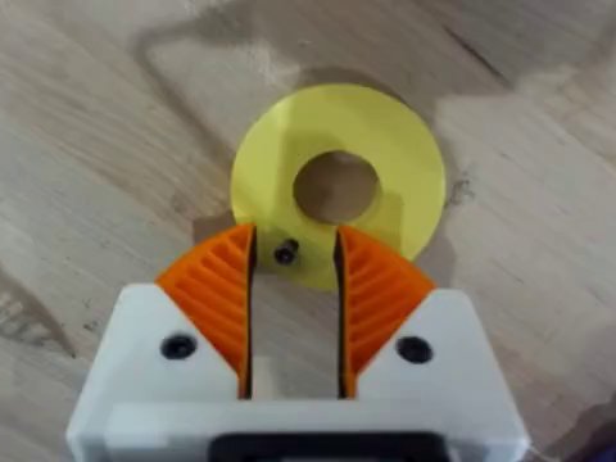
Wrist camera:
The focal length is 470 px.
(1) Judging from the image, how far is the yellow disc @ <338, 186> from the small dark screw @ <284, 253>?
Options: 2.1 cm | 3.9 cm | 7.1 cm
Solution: 3.9 cm
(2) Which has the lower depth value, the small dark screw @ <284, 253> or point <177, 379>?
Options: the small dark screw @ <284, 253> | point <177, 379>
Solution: point <177, 379>
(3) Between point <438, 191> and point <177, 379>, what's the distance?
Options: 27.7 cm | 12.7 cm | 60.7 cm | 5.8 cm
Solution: 12.7 cm
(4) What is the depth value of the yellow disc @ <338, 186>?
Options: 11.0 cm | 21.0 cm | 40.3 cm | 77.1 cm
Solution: 21.0 cm
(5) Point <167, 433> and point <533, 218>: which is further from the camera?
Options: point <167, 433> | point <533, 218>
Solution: point <533, 218>
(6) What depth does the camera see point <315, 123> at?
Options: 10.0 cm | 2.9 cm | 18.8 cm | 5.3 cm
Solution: 18.8 cm
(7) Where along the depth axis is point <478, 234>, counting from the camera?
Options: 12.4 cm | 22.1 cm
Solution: 22.1 cm
